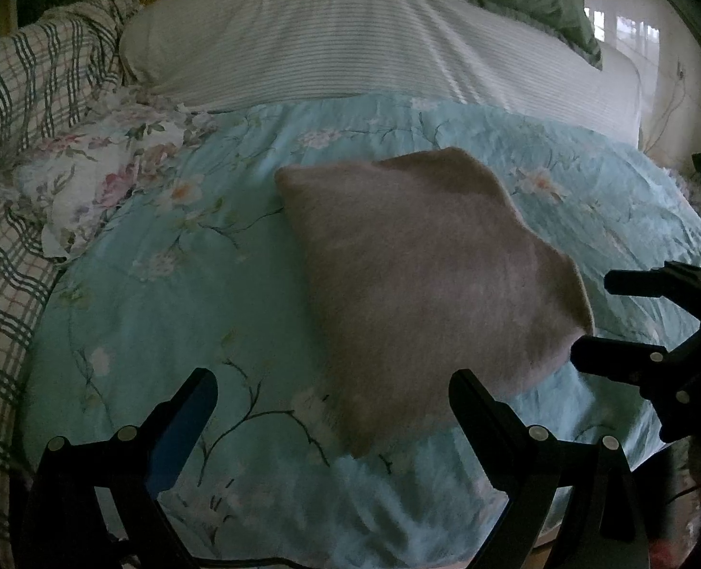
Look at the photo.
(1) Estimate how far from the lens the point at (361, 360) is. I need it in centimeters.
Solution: 18.4 cm.
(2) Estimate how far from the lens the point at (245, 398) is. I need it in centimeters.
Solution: 19.6 cm.
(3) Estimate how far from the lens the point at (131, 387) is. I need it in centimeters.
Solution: 19.2 cm.
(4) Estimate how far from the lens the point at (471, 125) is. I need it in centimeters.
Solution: 47.9 cm.
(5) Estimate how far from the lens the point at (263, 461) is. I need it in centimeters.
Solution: 16.5 cm.
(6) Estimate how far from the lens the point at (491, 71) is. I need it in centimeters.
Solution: 47.1 cm.
